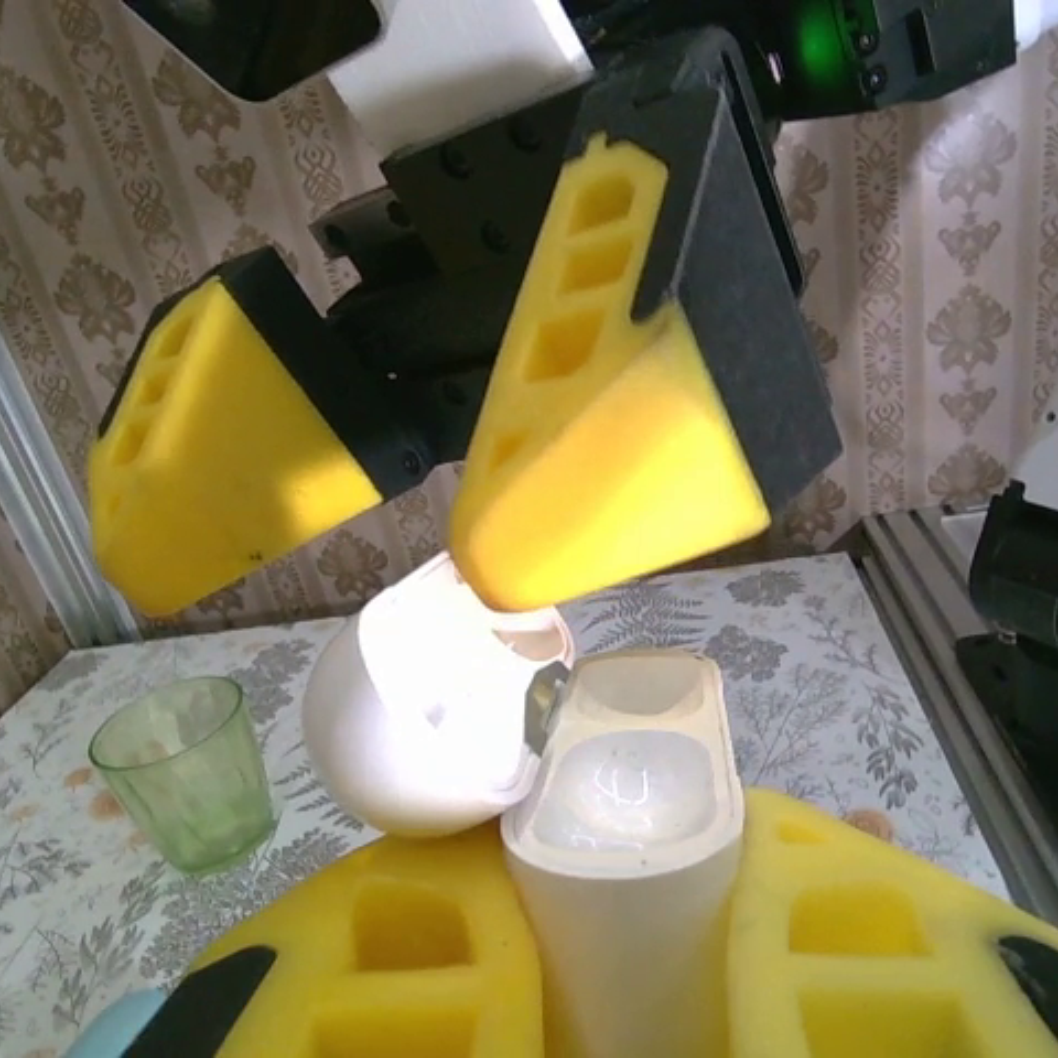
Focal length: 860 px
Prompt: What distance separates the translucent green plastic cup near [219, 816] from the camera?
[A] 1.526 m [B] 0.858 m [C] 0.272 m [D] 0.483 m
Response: D

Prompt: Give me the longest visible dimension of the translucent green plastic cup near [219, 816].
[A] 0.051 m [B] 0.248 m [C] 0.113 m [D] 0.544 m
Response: C

